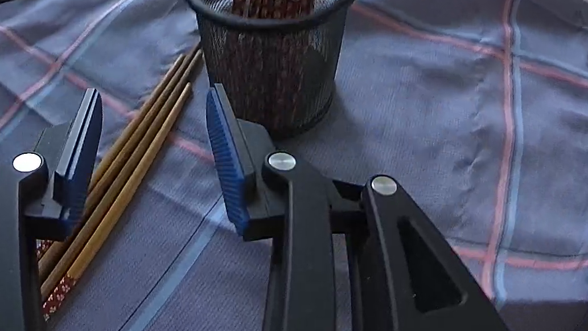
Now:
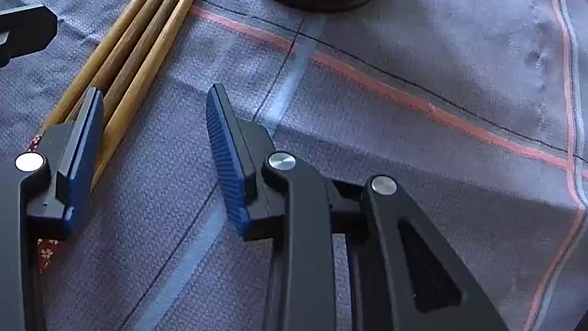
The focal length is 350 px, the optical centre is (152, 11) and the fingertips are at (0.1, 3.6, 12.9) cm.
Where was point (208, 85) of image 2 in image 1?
[174, 194]
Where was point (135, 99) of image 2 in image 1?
[123, 201]
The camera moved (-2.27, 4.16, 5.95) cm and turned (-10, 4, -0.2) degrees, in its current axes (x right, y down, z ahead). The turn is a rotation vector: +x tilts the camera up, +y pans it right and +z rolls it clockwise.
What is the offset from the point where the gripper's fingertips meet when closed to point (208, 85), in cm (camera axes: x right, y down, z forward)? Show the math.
Match in image 1: (174, 194)
Lens distortion: noticeable, but triangulation still works here
Corrected for the turn = (174, 194) rotated by (10, -4, 0.2) degrees = (148, 122)
Parallax in x = 148 − 208 = -60 px
Pixels from centre = 148 − 152 = -4 px
Depth = (focal length × move right − pixels from centre × move ahead) / parallax = (350 × (-2.27) − (-4) × 5.95) / (-60) = (-794.5 − (-23.8)) / (-60) = -770.7 / (-60) = 12.8 cm
Right of the camera = (x − centre x) × depth / focal length = (208 − 152) × 12.8 / 350 = 2.0 cm
Down from the camera = (y − centre y) × depth / focal length = (85 − 11) × 12.8 / 350 = 2.7 cm
Offset = (right, down, depth) − fingertips = (2.0, 2.7, 12.8) − (0.1, 3.6, 12.9) = (1.9, -0.9, -0.1) cm
Between the fingers? yes
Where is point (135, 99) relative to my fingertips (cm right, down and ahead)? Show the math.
Match in image 1: (123, 201)
Lens distortion: too large to triangulate
Estimated depth ≈ 13.3 cm
Right of the camera = (x − centre x) × depth / focal length = (135 − 152) × 13.3 / 350 = -0.6 cm
Down from the camera = (y − centre y) × depth / focal length = (99 − 11) × 13.3 / 350 = 3.3 cm
Offset = (right, down, depth) − fingertips = (-0.6, 3.3, 13.3) − (0.1, 3.6, 12.9) = (-0.7, -0.3, 0.4) cm
Between the fingers? yes
